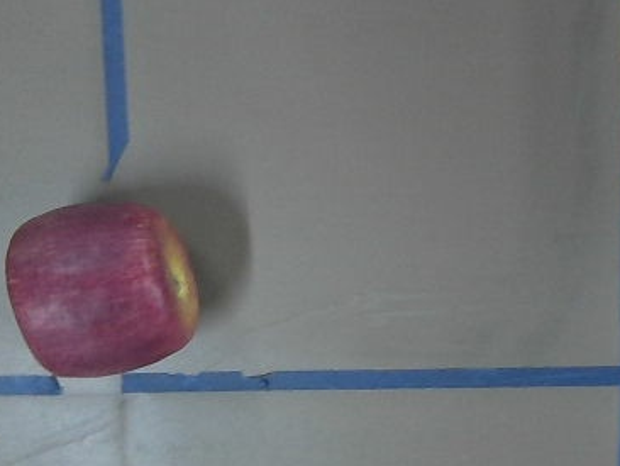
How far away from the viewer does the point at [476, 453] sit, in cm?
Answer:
around 38.2 centimeters
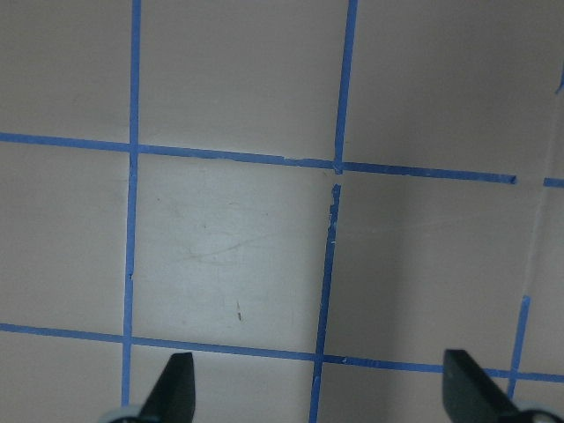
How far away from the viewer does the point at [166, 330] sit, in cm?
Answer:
around 50.8 centimeters
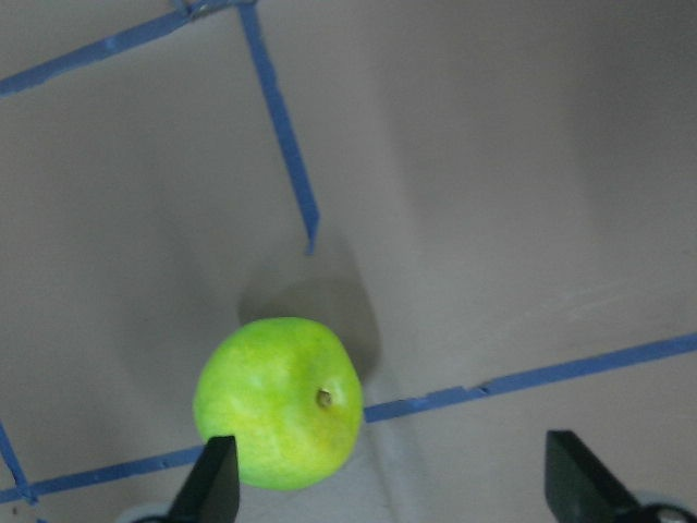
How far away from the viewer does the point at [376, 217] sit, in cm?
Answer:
around 27.3 centimeters
